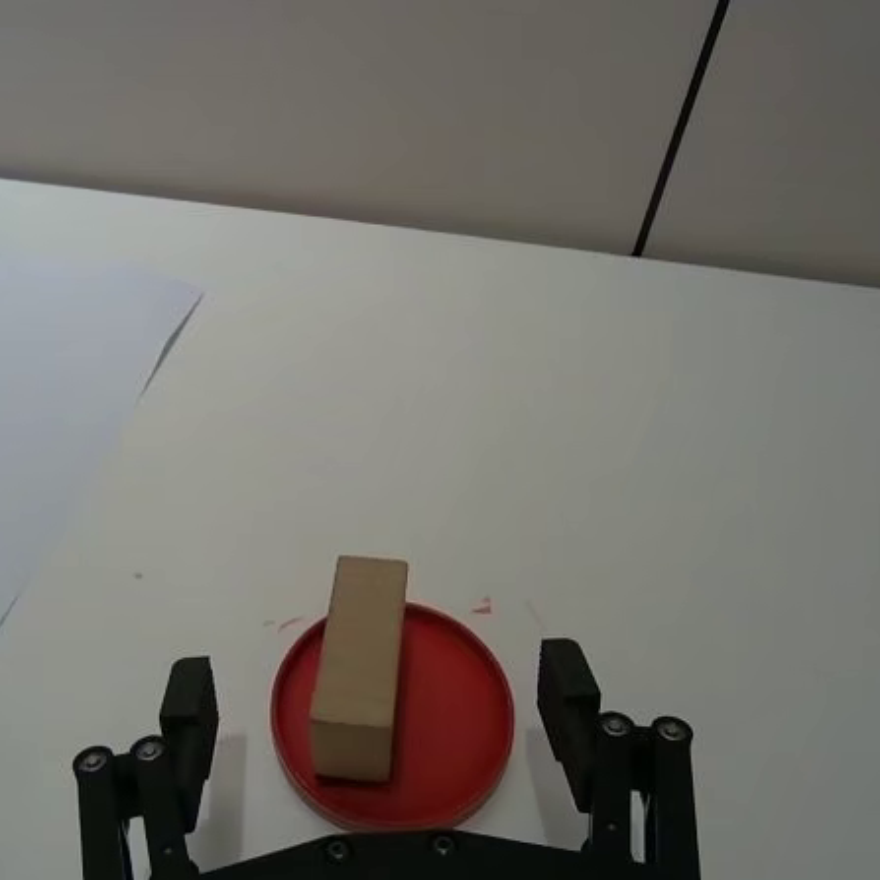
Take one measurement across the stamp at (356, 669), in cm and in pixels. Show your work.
Real size ≈ 5.6 cm
Edge pixels: (346, 781), (367, 557)
Apparent size = √((367 - 346)² + (781 - 557)²) = 225 px
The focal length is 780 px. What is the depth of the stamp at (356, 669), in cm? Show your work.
Depth = focal length × real size / apparent size = 780 × 5.6 / 225 = 19.4 cm
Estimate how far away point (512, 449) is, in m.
0.285
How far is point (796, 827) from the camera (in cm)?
19.5
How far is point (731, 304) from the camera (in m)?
0.348
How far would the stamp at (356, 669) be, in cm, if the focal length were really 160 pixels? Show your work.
Depth = focal length × real size / apparent size = 160 × 5.6 / 225 = 4.0 cm
